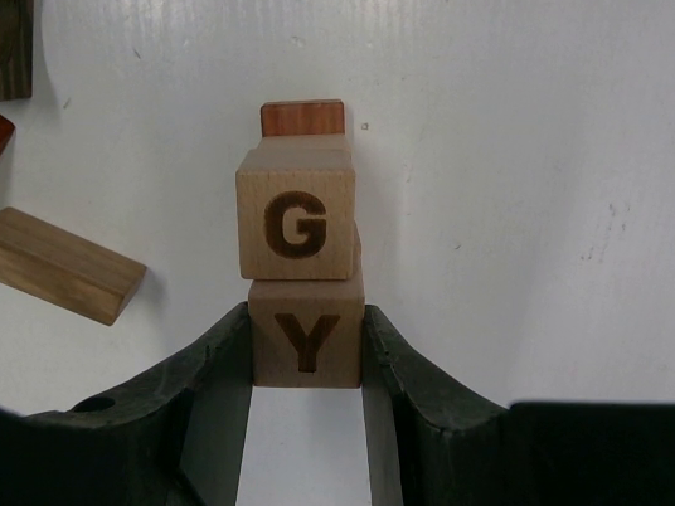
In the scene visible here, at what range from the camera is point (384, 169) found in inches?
7.77

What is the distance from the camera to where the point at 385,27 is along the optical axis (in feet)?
0.584

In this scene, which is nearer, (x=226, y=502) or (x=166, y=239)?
(x=226, y=502)

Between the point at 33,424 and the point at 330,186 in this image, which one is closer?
the point at 33,424

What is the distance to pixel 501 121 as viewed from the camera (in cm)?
19.3

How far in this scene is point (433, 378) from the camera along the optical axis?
8.9 cm

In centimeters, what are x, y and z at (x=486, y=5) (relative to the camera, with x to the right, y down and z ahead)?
(5.3, -8.9, 17.7)

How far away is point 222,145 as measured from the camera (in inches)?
7.50

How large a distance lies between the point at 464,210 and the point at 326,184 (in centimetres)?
9.8

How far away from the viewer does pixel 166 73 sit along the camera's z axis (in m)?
0.180

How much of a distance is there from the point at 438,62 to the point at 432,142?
0.097ft

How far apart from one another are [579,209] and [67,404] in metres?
0.248

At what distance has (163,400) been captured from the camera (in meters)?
0.076

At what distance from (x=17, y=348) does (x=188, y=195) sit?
11.0 cm

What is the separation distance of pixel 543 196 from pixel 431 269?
0.055m

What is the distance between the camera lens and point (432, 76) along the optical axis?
185mm

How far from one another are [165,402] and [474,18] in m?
0.167

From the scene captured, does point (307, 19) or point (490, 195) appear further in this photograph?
point (490, 195)

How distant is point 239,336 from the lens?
119mm

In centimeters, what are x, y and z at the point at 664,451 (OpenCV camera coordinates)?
(2.1, 1.3, 3.3)

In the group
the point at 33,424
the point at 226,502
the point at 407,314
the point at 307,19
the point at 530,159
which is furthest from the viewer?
the point at 407,314

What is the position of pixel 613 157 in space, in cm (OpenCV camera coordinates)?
(11.1, -3.8, 20.0)

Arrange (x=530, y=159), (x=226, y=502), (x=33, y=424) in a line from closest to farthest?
(x=33, y=424) → (x=226, y=502) → (x=530, y=159)
